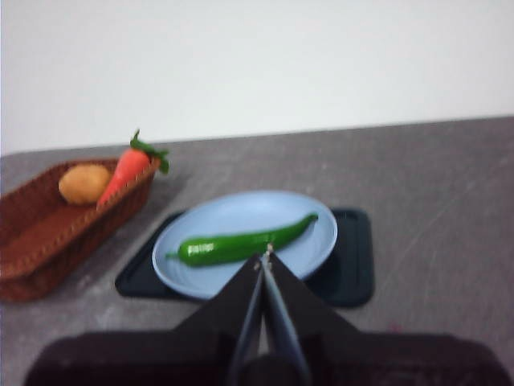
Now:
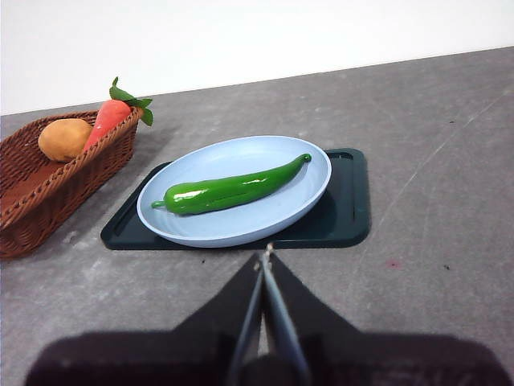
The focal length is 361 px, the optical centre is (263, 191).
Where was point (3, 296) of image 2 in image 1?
[18, 339]
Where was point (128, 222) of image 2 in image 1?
[141, 270]
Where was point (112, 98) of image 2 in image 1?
[133, 149]
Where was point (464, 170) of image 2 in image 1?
[463, 238]
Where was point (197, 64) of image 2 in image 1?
[212, 116]
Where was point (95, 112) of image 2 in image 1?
[116, 161]
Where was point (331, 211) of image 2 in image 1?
[336, 271]
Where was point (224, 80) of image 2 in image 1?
[236, 131]
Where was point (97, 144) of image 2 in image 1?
[117, 194]
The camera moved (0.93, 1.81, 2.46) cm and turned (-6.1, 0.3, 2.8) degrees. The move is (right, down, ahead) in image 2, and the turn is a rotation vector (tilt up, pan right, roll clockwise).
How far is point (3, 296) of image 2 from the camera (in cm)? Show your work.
In image 1: (18, 339)
Lens distortion: small
Corrected for the turn = (18, 339) rotated by (6.1, -0.3, -2.8) degrees = (31, 307)
Parallax in x = 31 - 3 = 28 px
Pixels from centre = 31 - 263 = -232 px
Depth = (focal length * move right - pixels from centre * move ahead) / parallax = (361 * 0.93 - (-232) * 2.46) / 28 = (335.73 - (-570.72)) / 28 = 906.45 / 28 = 32.4 cm
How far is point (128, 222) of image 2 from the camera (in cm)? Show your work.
In image 1: (141, 270)
Lens distortion: small
Corrected for the turn = (141, 270) rotated by (6.1, -0.3, -2.8) degrees = (144, 236)
Parallax in x = 144 - 128 = 16 px
Pixels from centre = 144 - 263 = -119 px
Depth = (focal length * move right - pixels from centre * move ahead) / parallax = (361 * 0.93 - (-119) * 2.46) / 16 = (335.73 - (-292.74)) / 16 = 628.47 / 16 = 39.3 cm
